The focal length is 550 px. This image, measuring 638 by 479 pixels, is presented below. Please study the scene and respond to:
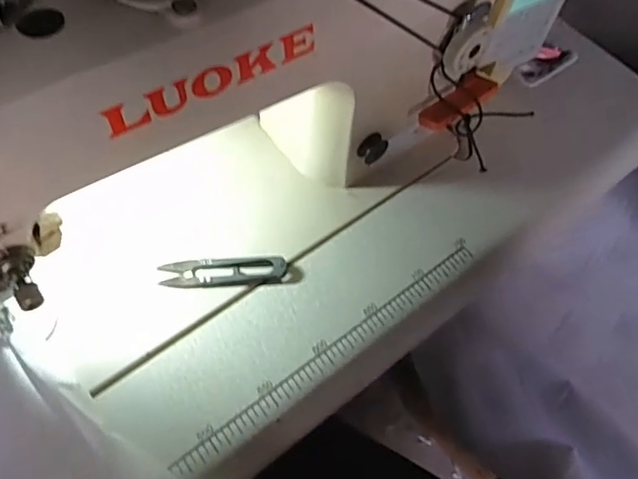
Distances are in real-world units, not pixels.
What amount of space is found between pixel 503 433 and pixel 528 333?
15.0 centimetres

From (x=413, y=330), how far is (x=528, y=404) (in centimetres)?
32.8

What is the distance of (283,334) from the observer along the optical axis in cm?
42.1

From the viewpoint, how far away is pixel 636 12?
2.894ft

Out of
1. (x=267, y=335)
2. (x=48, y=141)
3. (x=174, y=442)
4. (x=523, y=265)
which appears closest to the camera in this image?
(x=48, y=141)

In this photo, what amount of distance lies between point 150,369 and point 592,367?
502mm

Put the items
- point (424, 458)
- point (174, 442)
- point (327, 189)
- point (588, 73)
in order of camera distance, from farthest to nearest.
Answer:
point (424, 458), point (588, 73), point (327, 189), point (174, 442)

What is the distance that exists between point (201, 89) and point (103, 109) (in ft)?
0.172

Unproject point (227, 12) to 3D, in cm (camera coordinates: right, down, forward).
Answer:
(-4.7, -11.6, 28.1)

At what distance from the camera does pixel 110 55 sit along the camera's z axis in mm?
256

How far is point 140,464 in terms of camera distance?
0.351 m

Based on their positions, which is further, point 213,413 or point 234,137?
point 234,137

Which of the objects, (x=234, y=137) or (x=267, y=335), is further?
(x=234, y=137)

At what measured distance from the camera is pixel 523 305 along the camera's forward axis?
654 millimetres

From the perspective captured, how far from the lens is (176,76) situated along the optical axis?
0.916 feet

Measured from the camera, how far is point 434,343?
758 millimetres

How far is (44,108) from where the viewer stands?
0.250 m

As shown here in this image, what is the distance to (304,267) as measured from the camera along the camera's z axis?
0.450m

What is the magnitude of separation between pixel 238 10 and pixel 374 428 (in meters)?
1.052

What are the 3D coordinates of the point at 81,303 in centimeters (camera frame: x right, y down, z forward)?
(-18.5, 5.0, 42.7)

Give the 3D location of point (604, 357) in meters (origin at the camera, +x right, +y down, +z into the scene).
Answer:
(0.334, 0.137, 0.646)

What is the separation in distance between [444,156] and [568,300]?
265 mm

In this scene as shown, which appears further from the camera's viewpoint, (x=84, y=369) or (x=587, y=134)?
(x=587, y=134)
